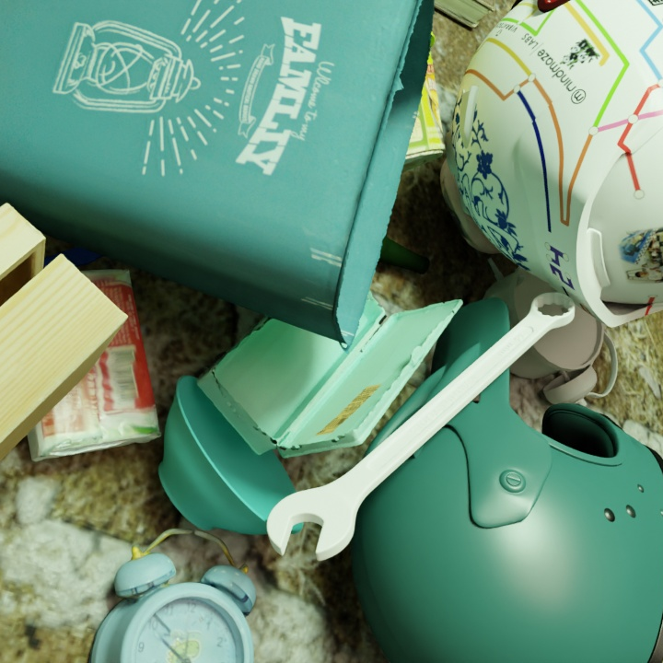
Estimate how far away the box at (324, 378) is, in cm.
58.4
